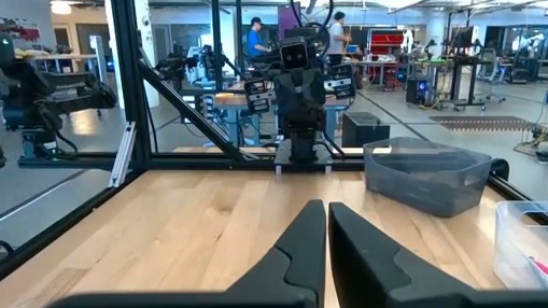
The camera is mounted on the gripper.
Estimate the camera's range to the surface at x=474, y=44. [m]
The camera is 4.959 m from the surface at x=474, y=44.
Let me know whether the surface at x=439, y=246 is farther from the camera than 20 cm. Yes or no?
yes
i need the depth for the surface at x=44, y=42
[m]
5.116 m or so.
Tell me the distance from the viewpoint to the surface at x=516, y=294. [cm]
Estimated at 3.4 cm.
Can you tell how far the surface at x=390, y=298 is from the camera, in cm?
It's about 5.5 cm away.
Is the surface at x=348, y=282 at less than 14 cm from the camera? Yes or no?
yes
